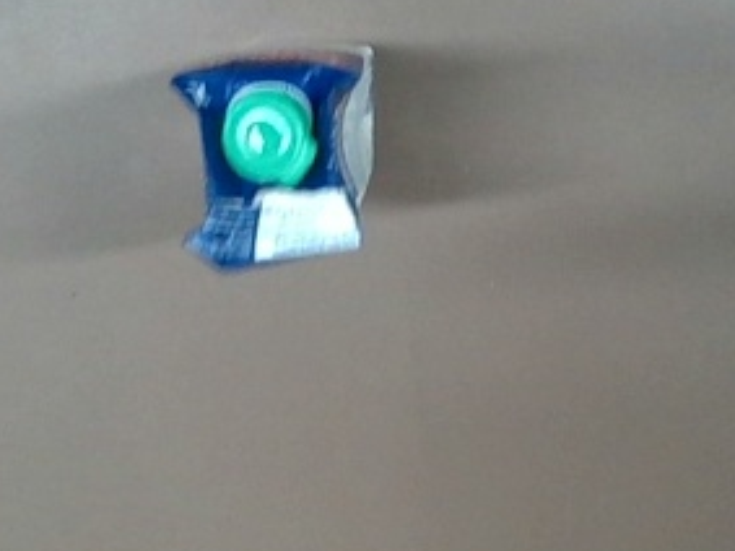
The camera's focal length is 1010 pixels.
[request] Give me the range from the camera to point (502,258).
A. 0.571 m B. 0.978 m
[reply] A
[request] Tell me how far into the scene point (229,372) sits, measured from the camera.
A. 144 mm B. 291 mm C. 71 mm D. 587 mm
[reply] D
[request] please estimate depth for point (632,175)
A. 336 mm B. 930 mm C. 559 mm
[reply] C
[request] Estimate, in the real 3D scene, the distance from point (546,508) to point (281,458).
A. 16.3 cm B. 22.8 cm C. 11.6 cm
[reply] A
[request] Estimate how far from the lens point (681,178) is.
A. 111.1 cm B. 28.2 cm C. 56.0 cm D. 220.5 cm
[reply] C
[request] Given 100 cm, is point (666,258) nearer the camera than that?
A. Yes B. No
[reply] A
